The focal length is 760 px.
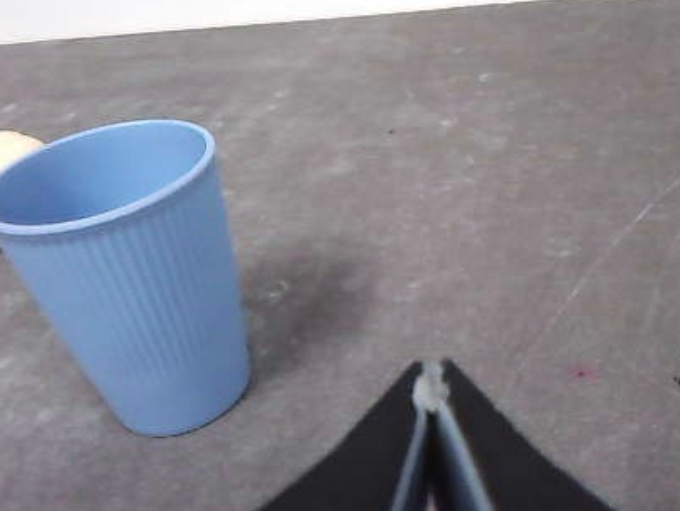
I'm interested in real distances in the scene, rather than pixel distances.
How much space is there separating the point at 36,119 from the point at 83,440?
413 mm

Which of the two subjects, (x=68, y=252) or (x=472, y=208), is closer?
(x=68, y=252)

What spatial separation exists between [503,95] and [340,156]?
0.431 ft

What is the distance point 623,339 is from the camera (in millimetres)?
306

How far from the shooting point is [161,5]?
0.819m

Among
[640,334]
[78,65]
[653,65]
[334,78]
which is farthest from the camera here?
[78,65]

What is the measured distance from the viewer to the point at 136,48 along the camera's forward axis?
31.42 inches

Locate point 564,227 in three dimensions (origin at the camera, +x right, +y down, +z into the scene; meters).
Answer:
(0.115, -0.014, 0.382)

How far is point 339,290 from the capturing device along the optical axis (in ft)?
1.231

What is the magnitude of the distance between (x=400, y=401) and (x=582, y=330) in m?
0.225

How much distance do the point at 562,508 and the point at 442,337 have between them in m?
0.249

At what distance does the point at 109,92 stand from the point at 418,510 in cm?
64.3

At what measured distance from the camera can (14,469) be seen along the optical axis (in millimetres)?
319

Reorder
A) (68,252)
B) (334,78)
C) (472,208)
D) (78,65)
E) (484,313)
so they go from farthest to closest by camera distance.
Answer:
1. (78,65)
2. (334,78)
3. (472,208)
4. (484,313)
5. (68,252)

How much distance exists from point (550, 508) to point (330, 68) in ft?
1.962

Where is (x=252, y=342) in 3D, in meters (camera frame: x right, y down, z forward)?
(-0.039, 0.040, 0.355)

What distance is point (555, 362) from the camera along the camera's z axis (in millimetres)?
302

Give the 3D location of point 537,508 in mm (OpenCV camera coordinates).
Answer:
(21, 27, 82)

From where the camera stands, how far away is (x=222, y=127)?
0.581 meters

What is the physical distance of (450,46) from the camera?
0.643 meters

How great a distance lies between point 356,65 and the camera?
647 mm

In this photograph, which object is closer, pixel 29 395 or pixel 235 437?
pixel 235 437

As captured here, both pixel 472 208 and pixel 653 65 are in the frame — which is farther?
pixel 653 65
